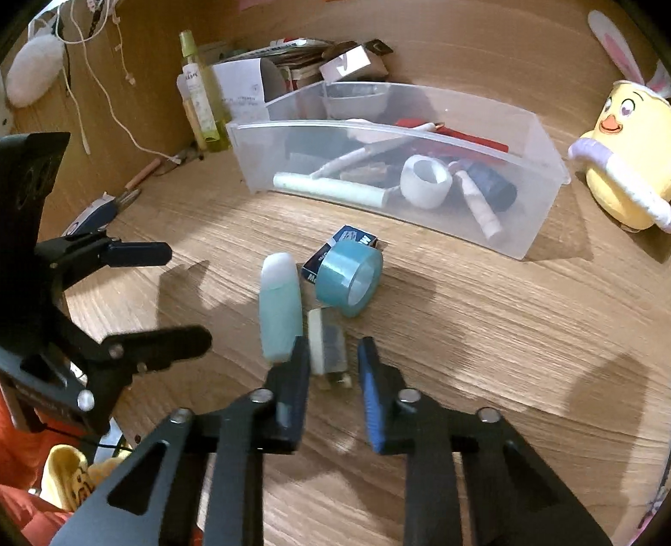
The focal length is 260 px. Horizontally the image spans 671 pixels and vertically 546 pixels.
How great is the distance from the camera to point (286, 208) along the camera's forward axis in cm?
22.5

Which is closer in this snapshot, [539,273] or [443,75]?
[539,273]

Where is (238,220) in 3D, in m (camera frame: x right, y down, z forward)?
(-0.088, -0.048, 0.226)

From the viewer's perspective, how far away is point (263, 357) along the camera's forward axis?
0.14 m

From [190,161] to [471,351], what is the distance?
0.46 meters

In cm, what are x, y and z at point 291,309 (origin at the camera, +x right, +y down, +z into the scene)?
(-2.4, 1.9, 14.1)

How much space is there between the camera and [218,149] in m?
0.36

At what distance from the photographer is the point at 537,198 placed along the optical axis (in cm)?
11.7

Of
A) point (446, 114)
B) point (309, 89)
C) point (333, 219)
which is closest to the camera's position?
point (333, 219)

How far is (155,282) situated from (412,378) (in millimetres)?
212

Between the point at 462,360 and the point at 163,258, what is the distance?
21.5 cm

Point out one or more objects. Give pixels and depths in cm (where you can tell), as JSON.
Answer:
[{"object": "bin", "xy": [546, 137]}, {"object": "bottle", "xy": [199, 95], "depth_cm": 28.6}, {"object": "chick", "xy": [627, 158]}]

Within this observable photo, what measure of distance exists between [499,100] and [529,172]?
0.27 metres

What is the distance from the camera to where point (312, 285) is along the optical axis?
16.7 centimetres

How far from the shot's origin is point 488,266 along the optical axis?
159 mm

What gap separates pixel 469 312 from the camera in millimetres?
139

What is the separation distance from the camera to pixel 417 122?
249 millimetres

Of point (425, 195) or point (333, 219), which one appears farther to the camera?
point (333, 219)
